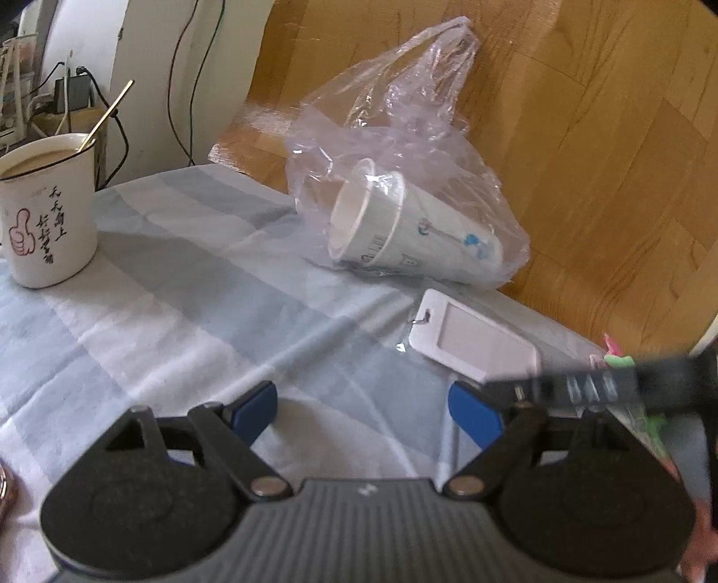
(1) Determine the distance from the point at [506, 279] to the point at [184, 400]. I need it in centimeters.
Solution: Around 27.7 cm.
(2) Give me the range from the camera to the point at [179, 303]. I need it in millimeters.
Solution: Around 181 mm.
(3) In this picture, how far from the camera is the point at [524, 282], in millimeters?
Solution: Around 381 mm.
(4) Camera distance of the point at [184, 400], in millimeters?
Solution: Around 136 mm.
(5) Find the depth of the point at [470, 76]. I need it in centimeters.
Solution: Around 29.4 cm.
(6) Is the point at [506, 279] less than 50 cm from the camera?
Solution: Yes.
